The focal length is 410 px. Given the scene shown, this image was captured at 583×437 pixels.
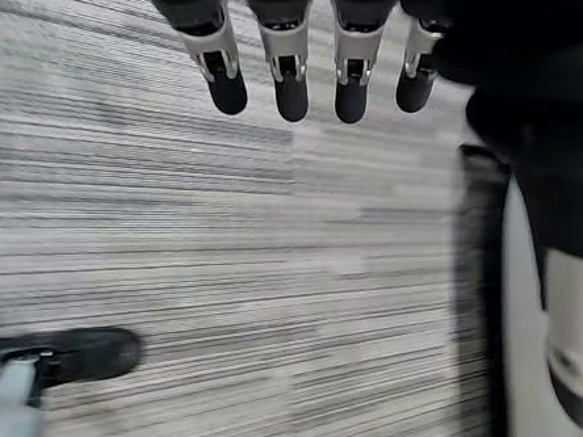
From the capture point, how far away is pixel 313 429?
723 mm

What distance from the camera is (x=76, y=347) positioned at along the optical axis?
57.2 cm

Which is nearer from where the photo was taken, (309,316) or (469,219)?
(309,316)

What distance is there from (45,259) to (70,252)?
0.088ft

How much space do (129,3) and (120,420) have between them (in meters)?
0.571

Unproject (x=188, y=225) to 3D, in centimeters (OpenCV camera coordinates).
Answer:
(-15.0, 0.9, 63.7)

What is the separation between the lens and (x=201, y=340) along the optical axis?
0.647 meters

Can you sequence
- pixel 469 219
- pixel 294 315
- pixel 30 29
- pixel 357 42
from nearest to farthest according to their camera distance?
pixel 357 42 → pixel 30 29 → pixel 294 315 → pixel 469 219

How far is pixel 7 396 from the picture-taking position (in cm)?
44.9

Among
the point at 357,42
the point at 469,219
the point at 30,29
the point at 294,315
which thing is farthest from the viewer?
the point at 469,219

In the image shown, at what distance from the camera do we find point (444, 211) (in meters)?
0.855

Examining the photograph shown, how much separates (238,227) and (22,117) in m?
0.303

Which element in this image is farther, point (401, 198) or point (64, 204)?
point (401, 198)

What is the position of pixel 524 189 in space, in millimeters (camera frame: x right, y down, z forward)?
(32, -4, 53)

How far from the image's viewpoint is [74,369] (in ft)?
1.850

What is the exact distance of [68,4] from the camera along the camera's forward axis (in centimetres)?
57.3

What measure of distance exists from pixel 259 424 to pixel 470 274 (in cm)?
53.5

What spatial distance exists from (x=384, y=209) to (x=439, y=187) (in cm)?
15.8

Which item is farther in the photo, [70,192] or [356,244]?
[356,244]

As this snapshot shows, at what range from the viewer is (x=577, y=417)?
7.1cm

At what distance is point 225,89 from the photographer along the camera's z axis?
167 millimetres

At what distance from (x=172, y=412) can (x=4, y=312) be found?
252mm

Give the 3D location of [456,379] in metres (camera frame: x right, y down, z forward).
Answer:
(0.357, 0.351, 0.866)
